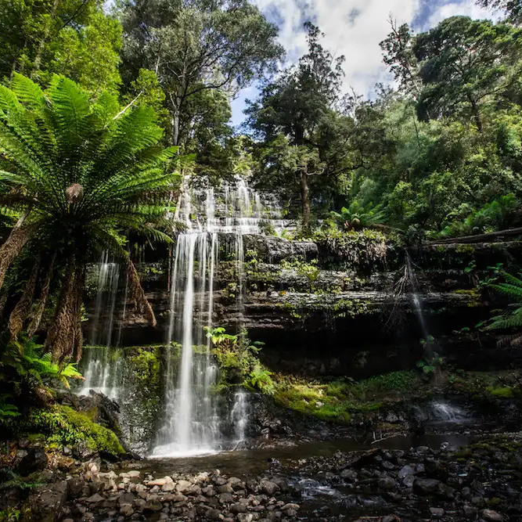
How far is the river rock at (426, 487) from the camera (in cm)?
318.6
